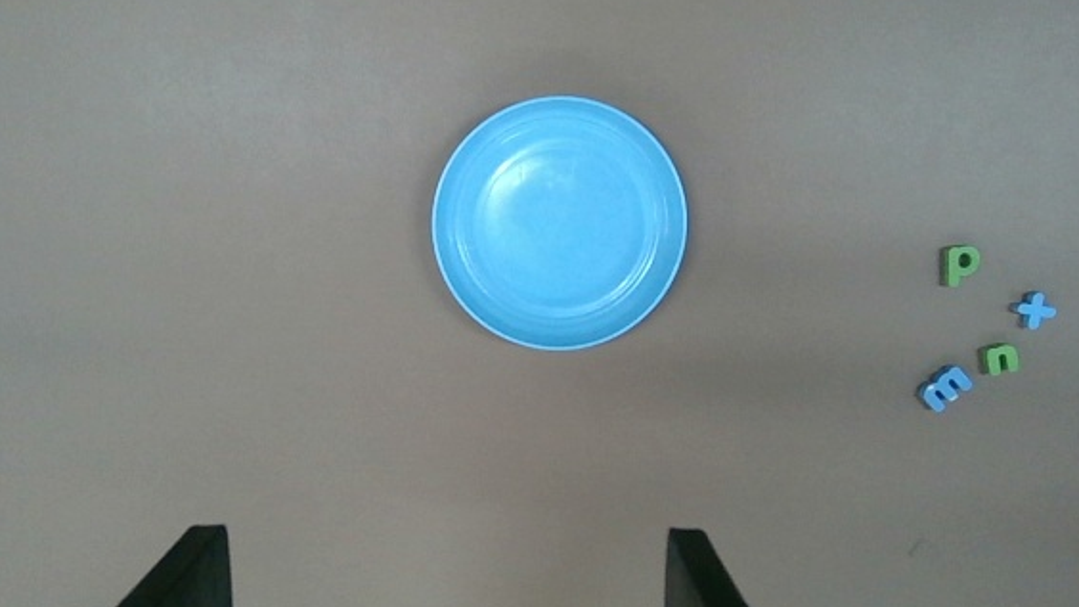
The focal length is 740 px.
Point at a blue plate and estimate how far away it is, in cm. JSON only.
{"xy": [561, 205], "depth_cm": 60.0}
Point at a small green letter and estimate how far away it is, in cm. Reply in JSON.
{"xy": [961, 261], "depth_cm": 59.8}
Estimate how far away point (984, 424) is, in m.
0.618
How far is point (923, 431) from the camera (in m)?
0.622
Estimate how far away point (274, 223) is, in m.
0.620
